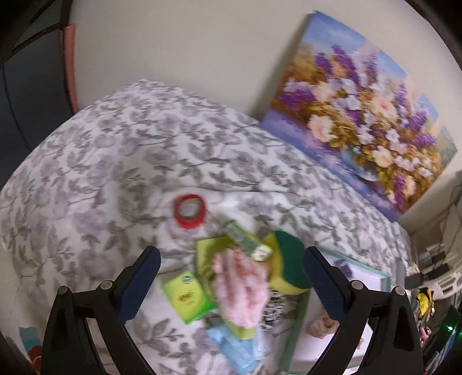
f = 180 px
### If the items were numbered upward starting from the bottom of the picture, which of the red tape roll or the lime tissue pack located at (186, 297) gets the larger number?
the red tape roll

### Using screen coordinates where y increases downward, is the dy needed to move a cursor from the red tape roll to the lime tissue pack positive or negative?
positive

